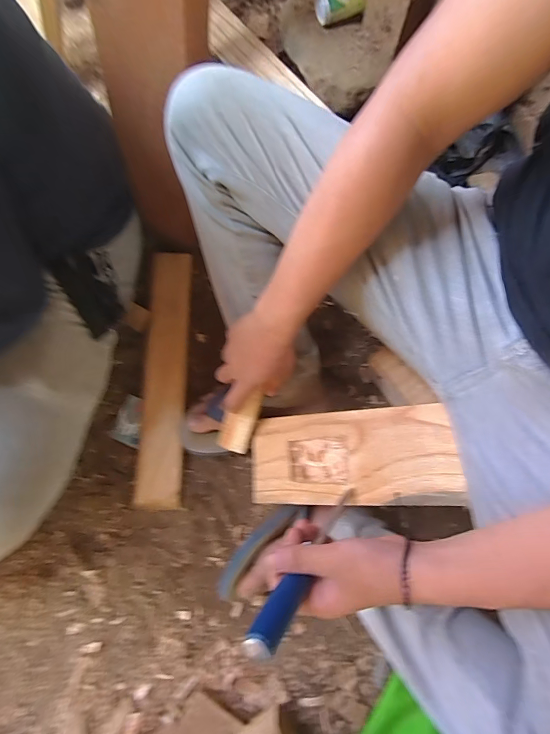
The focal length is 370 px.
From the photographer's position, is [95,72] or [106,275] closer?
[106,275]

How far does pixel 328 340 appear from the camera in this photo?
671mm

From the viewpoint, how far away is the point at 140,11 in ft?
1.279

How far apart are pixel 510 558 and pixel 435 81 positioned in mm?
334

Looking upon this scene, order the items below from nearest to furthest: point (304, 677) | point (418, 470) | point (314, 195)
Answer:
point (314, 195)
point (418, 470)
point (304, 677)

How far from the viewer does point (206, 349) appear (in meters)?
0.657

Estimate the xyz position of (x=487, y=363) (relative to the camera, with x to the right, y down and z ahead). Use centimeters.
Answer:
(19.1, -0.3, 33.5)

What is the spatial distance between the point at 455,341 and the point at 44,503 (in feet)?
1.650

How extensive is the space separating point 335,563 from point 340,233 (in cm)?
27.5

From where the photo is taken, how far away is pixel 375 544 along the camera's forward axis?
12.39 inches

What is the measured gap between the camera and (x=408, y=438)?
1.462 ft

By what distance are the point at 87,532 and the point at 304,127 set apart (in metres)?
0.646

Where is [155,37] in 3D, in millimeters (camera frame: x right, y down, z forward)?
(-132, -364, 412)

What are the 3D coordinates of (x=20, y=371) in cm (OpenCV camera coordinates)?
(-29.9, 0.5, 44.0)

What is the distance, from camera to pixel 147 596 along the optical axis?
583mm

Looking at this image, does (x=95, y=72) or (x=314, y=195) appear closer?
(x=314, y=195)

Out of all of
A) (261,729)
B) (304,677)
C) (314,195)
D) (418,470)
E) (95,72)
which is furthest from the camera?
(95,72)

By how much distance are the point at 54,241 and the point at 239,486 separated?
0.444 m

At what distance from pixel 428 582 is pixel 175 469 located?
418 mm

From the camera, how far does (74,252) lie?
0.510 m

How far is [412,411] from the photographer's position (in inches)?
17.77

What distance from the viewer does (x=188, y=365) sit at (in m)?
0.638

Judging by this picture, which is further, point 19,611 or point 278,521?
point 19,611
